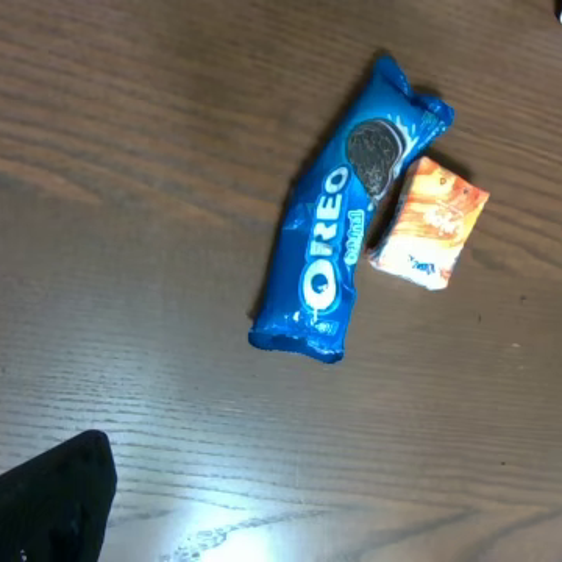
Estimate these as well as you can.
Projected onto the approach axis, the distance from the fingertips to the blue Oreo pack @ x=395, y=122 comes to 9.7 inches.
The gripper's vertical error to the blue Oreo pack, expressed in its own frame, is 1.0 inches up.
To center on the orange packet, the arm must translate right.
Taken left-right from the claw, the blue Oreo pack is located 1.0 inches right.
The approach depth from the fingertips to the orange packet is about 8.7 inches.
